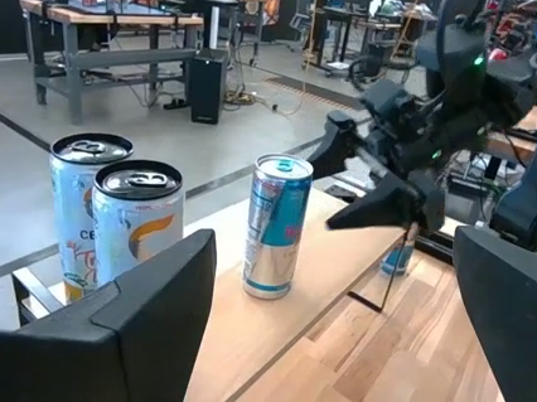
Between the can at pixel x=284, y=173 and the canned beverage at pixel x=138, y=195, which is further from where the shot was taken?
[A] the can [B] the canned beverage
Answer: [A]
i wonder if the can at pixel x=284, y=173 is wider than 2 centimetres
[A] Yes [B] No
Answer: [A]
Work out how far the canned beverage at pixel x=138, y=195 is from the can at pixel x=284, y=173.
[A] 24.0 centimetres [B] 13.0 centimetres
Answer: [B]
